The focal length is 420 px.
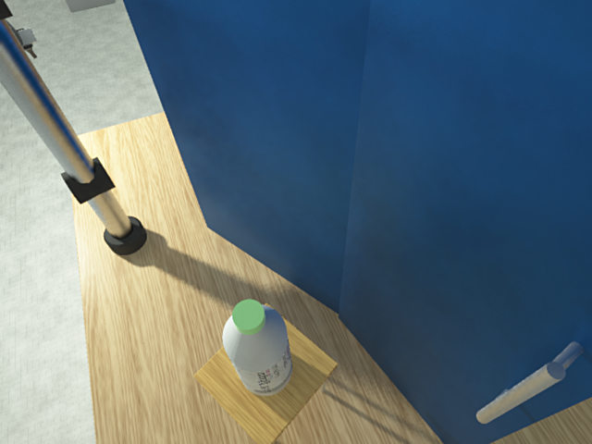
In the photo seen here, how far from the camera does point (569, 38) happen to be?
0.608ft

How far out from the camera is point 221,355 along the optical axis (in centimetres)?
54.3

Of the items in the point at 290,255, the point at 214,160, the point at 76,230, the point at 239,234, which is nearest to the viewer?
the point at 214,160

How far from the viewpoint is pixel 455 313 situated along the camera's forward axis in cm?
38.1

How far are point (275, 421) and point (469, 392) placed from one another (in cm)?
21.9

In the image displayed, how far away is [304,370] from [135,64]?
85.03 inches

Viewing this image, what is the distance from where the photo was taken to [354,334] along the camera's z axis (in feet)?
2.183

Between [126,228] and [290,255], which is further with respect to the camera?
[126,228]

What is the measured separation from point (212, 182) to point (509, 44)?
1.635 ft

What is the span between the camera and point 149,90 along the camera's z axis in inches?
82.73

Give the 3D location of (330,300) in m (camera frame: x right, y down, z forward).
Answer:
(0.055, 0.125, 0.678)

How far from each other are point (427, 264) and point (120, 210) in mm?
544

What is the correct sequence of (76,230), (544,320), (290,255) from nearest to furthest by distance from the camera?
(544,320) → (290,255) → (76,230)

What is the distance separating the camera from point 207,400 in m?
0.631

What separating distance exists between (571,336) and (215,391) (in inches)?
15.35

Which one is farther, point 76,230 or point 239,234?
point 76,230

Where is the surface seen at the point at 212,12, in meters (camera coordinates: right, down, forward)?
(-0.076, -0.189, 0.383)

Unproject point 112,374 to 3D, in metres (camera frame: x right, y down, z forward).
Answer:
(-0.285, 0.236, 0.659)

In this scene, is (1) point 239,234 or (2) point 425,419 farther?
(1) point 239,234

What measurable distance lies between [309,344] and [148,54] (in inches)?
16.04

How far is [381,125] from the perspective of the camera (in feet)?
1.083

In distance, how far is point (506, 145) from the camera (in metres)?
0.242

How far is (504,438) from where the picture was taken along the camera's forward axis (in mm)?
586
